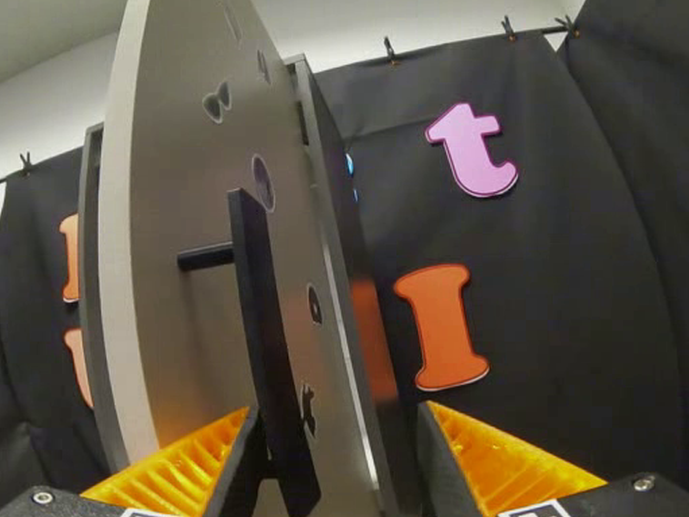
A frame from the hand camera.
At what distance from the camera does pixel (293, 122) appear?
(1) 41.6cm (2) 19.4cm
1
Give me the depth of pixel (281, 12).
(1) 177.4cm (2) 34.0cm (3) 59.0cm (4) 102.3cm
1
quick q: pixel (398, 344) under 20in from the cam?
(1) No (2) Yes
1
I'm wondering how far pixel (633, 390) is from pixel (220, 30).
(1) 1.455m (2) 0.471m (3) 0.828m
3
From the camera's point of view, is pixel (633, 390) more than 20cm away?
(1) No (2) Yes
2
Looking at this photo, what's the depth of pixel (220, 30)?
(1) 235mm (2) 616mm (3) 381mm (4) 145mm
1
